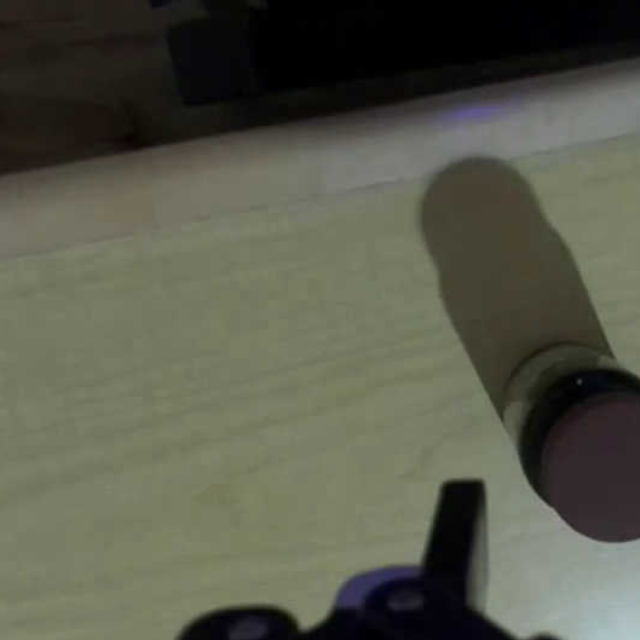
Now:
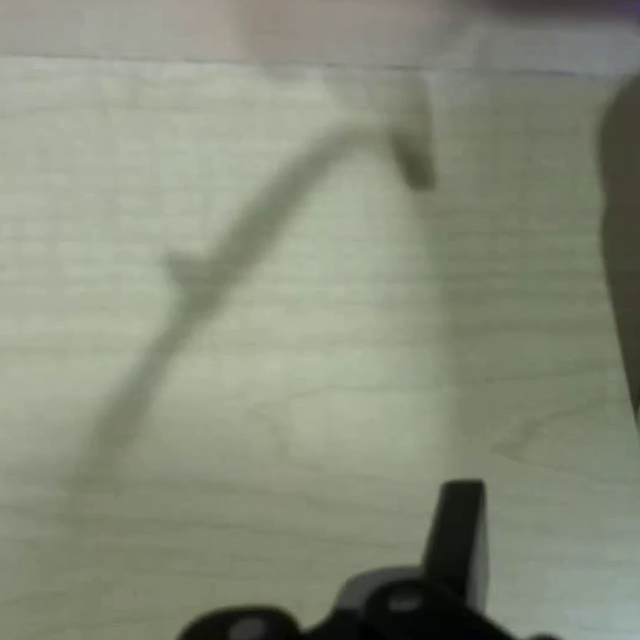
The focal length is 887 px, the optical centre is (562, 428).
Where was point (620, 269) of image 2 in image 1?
[462, 318]
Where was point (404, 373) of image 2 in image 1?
[317, 437]
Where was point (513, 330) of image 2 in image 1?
[393, 384]
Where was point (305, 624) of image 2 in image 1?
on the gripper
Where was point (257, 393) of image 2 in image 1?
[205, 482]
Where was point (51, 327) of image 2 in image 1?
[27, 471]
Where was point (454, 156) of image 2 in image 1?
[313, 265]
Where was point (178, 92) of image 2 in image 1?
[84, 267]
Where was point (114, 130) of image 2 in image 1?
[40, 307]
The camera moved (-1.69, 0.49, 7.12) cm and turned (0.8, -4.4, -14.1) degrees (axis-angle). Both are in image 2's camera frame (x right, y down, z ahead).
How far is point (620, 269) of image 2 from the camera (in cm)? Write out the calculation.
Same point in image 1: (462, 318)
Lens distortion: small
Without the rotation = (462, 318) rotated by (-0.8, 4.4, 14.1) degrees = (558, 318)
Disparity in x = 558 − 620 = -62 px
Pixels from centre = 558 − 562 = -4 px
Depth = (focal length × move right − pixels from centre × move ahead) / disparity = (887 × (-1.69) − (-4) × 7.12) / (-62) = (-1499.03 − (-28.48)) / (-62) = -1470.55 / (-62) = 23.7 cm
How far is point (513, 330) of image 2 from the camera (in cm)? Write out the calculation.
Same point in image 1: (393, 384)
Lens distortion: small
Without the rotation = (393, 384) rotated by (-0.8, 4.4, 14.1) degrees = (476, 366)
Disparity in x = 476 − 513 = -37 px
Pixels from centre = 476 − 562 = -86 px
Depth = (focal length × move right − pixels from centre × move ahead) / disparity = (887 × (-1.69) − (-86) × 7.12) / (-37) = (-1499.03 − (-612.32)) / (-37) = -886.71 / (-37) = 24.0 cm
